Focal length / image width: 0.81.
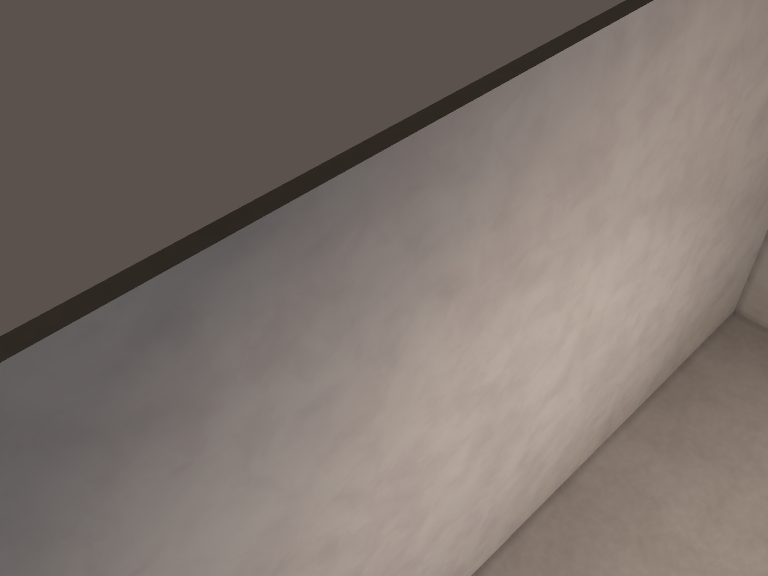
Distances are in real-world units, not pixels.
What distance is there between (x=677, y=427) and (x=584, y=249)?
6.841 ft

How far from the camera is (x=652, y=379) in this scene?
3.742 m

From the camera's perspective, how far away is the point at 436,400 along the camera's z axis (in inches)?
79.12

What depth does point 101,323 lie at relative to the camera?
3.461 feet

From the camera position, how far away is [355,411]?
67.73 inches

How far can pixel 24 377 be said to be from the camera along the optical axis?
101.0 cm

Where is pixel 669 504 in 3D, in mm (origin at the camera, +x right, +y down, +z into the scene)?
(1545, 1171, 3398)

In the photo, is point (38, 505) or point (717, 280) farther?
point (717, 280)

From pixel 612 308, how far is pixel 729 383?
5.818 feet

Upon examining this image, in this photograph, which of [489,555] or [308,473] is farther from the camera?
[489,555]

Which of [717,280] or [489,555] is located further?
[717,280]

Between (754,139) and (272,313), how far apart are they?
253.1 centimetres

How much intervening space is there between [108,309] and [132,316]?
0.156 feet

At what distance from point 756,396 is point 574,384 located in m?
1.731

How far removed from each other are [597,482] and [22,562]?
3054 millimetres

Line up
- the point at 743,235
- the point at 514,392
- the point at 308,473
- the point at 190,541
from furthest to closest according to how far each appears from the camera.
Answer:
1. the point at 743,235
2. the point at 514,392
3. the point at 308,473
4. the point at 190,541

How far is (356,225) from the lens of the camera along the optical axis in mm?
1355

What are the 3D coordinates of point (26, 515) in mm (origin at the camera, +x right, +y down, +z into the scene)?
(-654, 416, 1148)

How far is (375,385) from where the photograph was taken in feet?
5.653

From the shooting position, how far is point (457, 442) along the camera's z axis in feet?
7.494

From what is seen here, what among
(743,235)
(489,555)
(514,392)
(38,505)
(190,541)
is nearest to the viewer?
(38,505)

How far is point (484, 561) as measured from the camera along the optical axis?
128.81 inches

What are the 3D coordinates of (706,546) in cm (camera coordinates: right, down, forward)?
(165.5, 132.6, 322.2)
